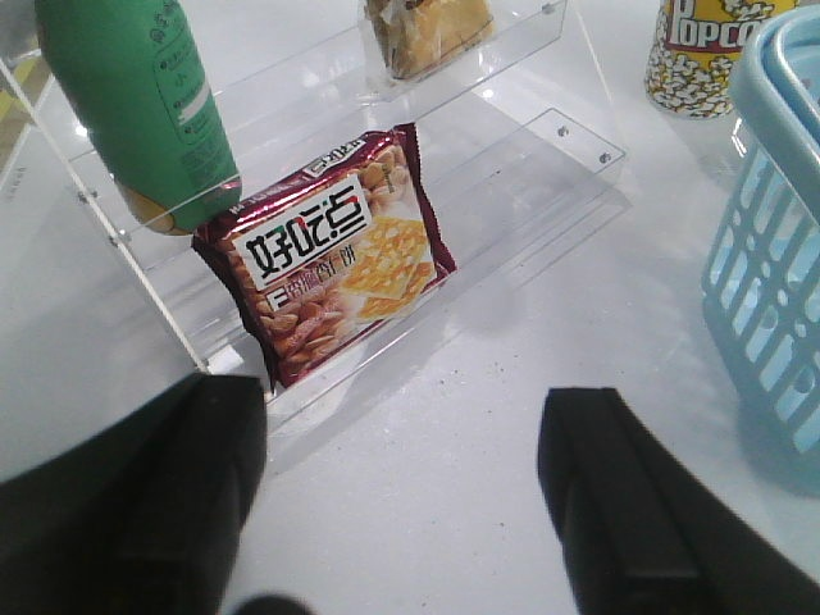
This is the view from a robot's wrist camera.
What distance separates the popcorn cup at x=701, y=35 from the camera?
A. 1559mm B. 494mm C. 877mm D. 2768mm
B
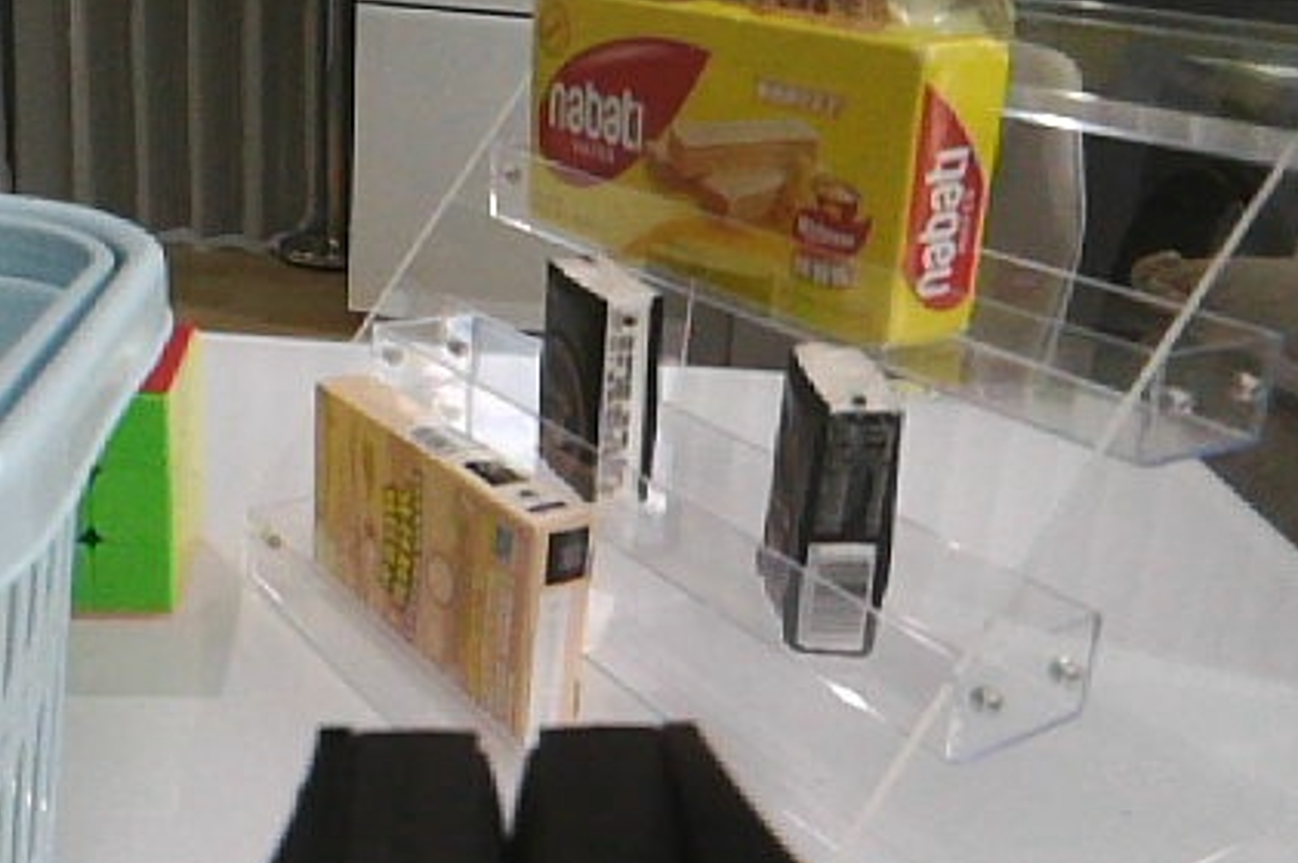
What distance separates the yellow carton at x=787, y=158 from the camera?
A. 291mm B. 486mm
B
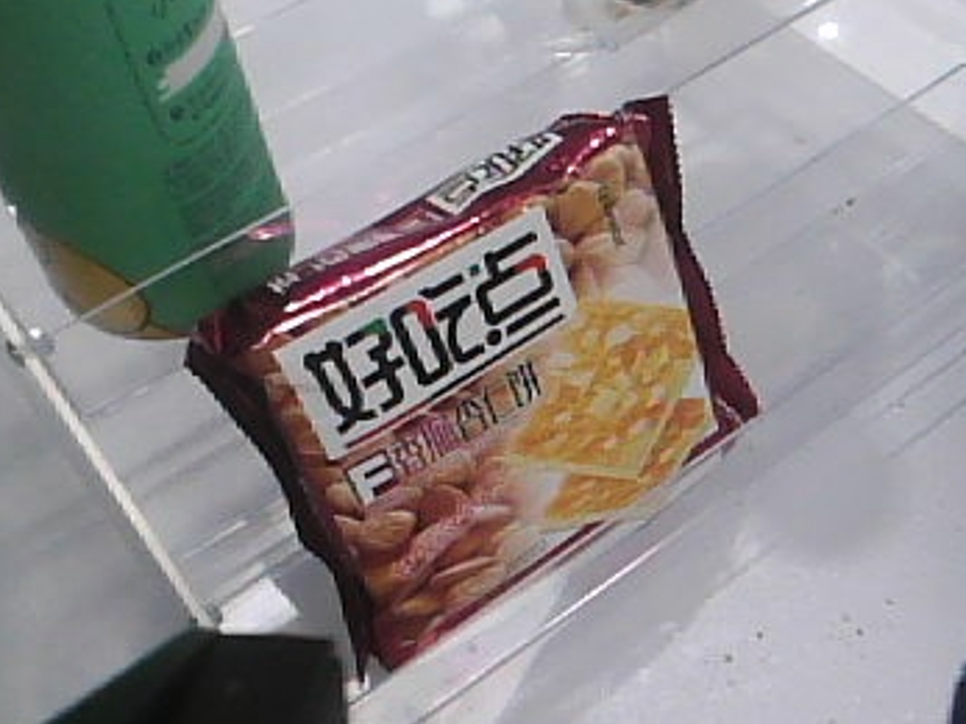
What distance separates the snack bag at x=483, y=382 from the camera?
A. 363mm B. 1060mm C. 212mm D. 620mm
A
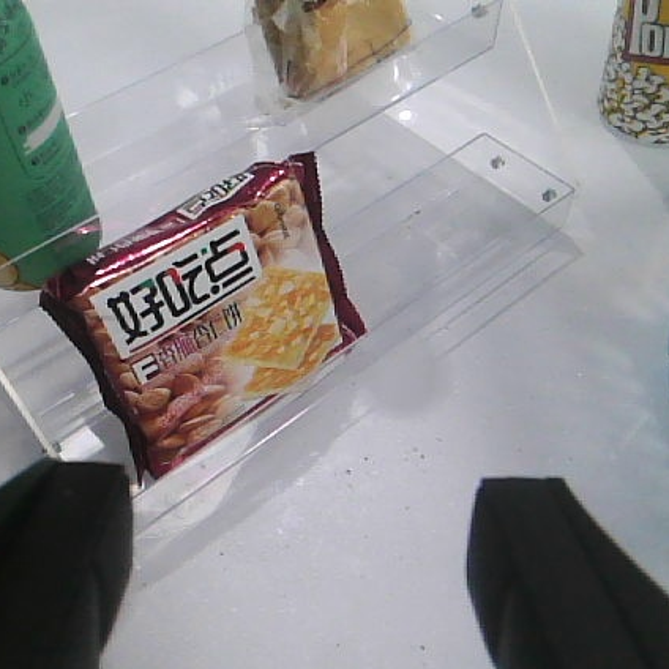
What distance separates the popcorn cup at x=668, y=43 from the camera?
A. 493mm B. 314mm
A
